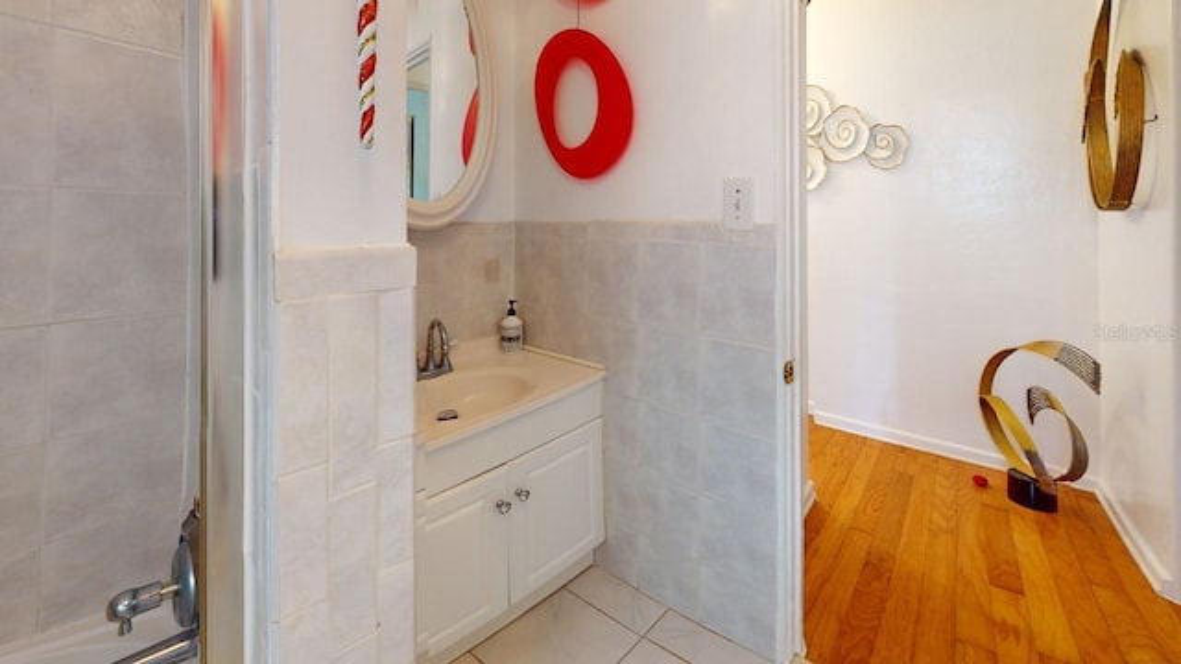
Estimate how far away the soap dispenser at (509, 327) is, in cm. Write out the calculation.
Opposite edges: (510, 298), (510, 351)
Actual span ≈ 18.5 cm
Span in pixels = 351 - 298 = 53 px
Focal length ≈ 510 px
Distance = focal length × actual span / span in pixels = 510 × 18.5 / 53 = 178.0 cm
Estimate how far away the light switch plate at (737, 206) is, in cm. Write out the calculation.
Opposite edges: (737, 177), (737, 229)
Actual span ≈ 13.0 cm
Span in pixels = 229 - 177 = 52 px
Distance = focal length × actual span / span in pixels = 510 × 13.0 / 52 = 127.5 cm
